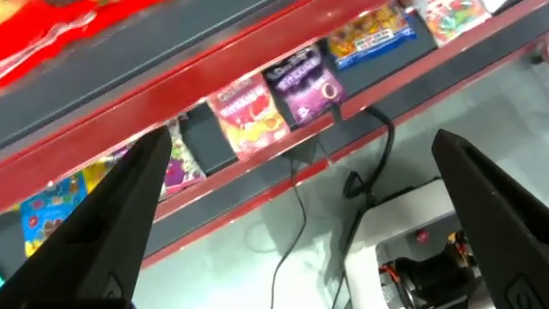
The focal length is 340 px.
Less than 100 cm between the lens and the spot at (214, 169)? Yes.
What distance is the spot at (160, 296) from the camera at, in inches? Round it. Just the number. 43
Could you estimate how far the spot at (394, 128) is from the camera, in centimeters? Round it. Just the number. 104
